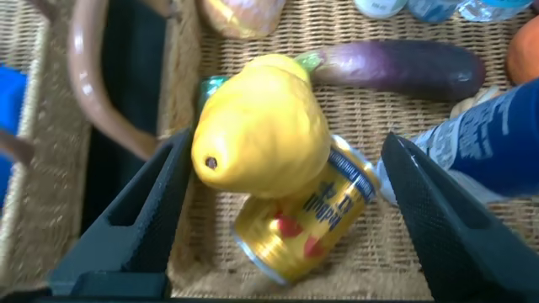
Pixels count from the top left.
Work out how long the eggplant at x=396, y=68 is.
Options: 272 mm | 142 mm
142 mm
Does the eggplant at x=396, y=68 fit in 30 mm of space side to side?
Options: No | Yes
No
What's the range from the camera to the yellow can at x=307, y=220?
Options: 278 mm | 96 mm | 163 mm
163 mm
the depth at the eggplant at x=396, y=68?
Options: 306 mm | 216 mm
216 mm
